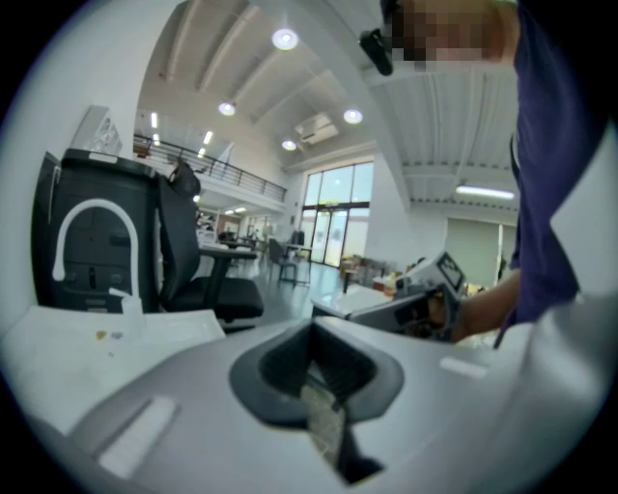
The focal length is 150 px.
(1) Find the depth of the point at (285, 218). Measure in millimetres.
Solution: 6882
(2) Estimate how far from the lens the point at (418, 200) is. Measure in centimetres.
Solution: 356.6
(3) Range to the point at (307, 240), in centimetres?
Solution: 629.6
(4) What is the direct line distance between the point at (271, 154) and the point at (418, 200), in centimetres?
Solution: 623.0
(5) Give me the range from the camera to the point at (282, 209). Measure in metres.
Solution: 6.951
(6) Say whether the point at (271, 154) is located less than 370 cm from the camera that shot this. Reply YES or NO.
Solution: NO.
